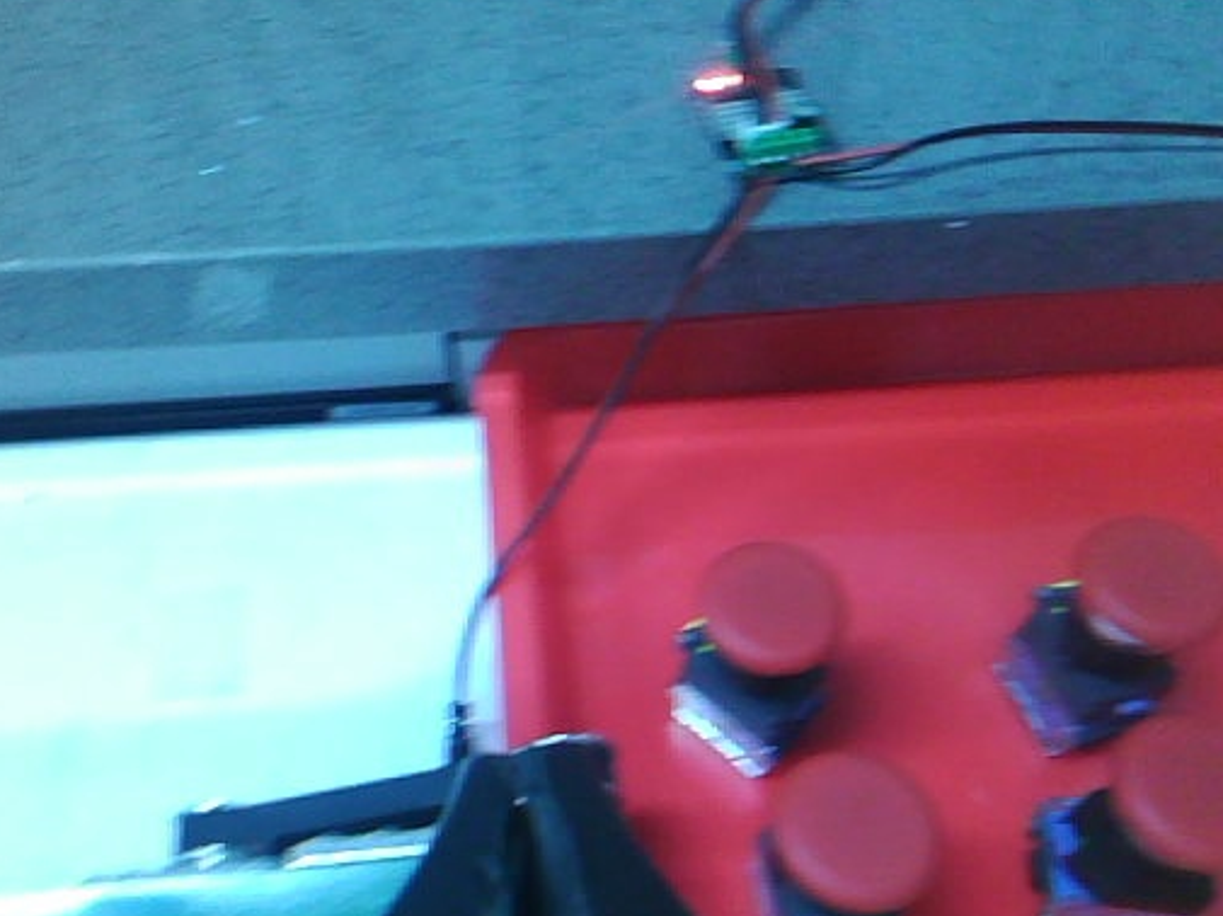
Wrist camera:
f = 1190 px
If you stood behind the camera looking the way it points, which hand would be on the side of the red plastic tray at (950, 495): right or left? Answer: Right.
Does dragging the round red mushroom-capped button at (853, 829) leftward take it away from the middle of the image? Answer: No.
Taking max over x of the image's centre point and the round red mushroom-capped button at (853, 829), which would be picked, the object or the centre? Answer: The object.
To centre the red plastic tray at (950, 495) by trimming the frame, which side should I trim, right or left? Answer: Left.
